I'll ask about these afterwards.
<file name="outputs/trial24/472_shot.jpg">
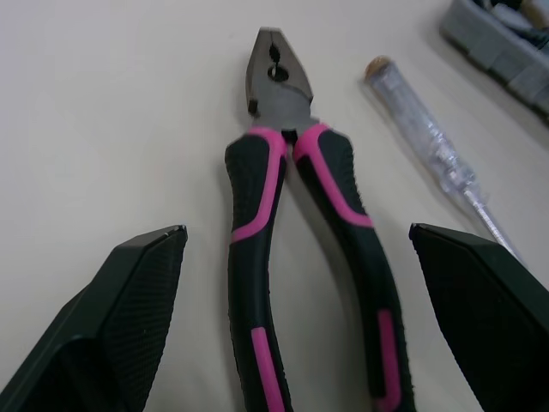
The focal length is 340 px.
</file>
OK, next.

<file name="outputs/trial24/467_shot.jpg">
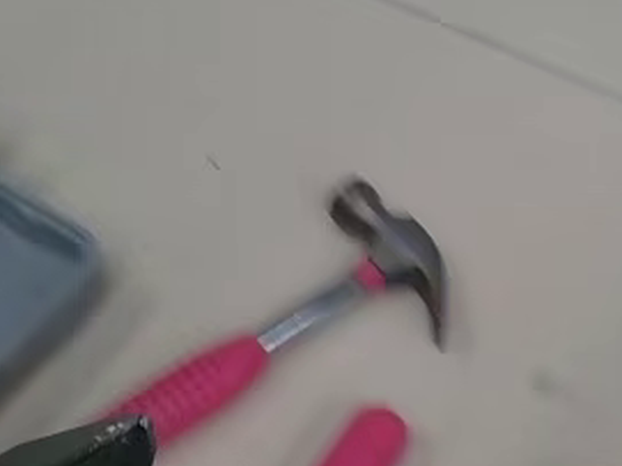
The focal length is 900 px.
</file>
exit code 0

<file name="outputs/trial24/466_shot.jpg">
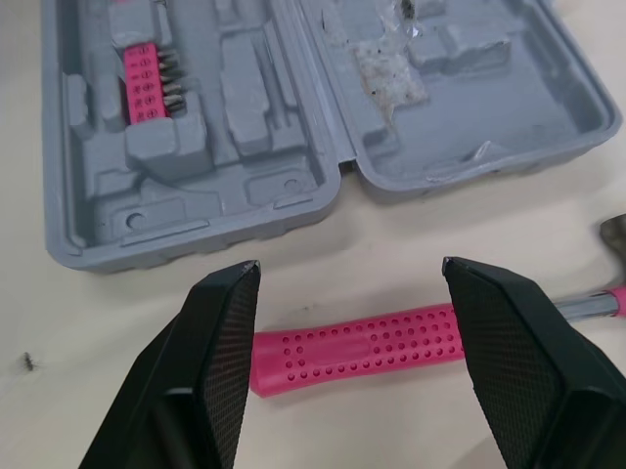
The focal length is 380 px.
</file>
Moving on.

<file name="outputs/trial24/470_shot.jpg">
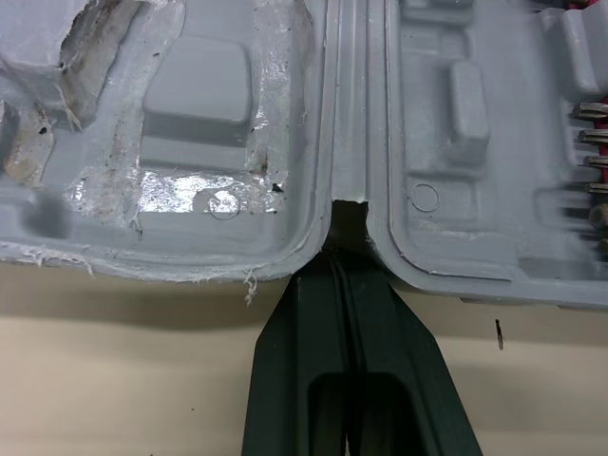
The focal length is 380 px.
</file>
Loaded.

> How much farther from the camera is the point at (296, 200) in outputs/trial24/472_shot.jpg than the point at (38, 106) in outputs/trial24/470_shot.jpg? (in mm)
33 mm.
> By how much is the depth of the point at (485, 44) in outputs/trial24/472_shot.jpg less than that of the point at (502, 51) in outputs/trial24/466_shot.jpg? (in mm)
36 mm.
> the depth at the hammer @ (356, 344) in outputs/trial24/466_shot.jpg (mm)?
150 mm.
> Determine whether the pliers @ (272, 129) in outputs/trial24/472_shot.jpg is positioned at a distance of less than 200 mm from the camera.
Yes.
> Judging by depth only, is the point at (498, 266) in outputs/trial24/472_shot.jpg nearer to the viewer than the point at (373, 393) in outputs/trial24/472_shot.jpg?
Yes.
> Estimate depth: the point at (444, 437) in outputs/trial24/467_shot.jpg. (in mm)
302 mm.
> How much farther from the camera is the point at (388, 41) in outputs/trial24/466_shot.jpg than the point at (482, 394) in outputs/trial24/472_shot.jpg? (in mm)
143 mm.
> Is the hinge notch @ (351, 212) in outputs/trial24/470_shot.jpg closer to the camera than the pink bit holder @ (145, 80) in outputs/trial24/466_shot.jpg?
Yes.
